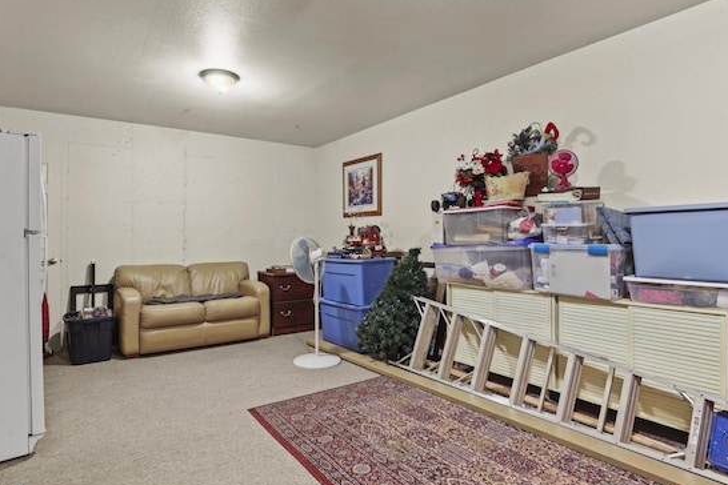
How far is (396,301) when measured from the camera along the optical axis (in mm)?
3603

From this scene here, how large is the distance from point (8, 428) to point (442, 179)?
142 inches

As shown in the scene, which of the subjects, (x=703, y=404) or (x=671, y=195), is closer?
(x=703, y=404)

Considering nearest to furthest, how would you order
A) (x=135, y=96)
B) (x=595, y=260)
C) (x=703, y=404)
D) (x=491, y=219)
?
(x=703, y=404)
(x=595, y=260)
(x=491, y=219)
(x=135, y=96)

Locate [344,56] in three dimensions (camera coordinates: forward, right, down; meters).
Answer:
(3.08, -0.14, -1.38)

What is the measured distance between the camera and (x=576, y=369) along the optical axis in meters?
2.52

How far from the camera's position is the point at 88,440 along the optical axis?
7.78 ft

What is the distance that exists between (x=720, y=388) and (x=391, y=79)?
9.74 ft

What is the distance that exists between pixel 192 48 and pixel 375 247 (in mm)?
2497

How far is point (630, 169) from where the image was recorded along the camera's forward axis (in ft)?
9.11

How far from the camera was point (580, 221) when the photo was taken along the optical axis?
2.66m

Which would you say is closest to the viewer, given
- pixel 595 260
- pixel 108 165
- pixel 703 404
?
pixel 703 404

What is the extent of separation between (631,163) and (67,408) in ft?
13.4

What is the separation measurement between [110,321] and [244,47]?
2852mm

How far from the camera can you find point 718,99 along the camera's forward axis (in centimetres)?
240

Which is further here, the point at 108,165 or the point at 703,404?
the point at 108,165

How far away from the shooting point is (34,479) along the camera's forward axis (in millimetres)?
1992

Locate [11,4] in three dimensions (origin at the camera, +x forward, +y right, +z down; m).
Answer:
(2.29, -1.98, -1.34)

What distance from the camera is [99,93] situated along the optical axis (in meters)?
3.75

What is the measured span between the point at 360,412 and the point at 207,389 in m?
1.24

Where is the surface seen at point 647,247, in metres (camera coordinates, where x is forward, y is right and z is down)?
(2.32, 1.55, 0.02)

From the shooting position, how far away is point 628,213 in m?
2.39

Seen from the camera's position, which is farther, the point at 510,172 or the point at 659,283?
the point at 510,172
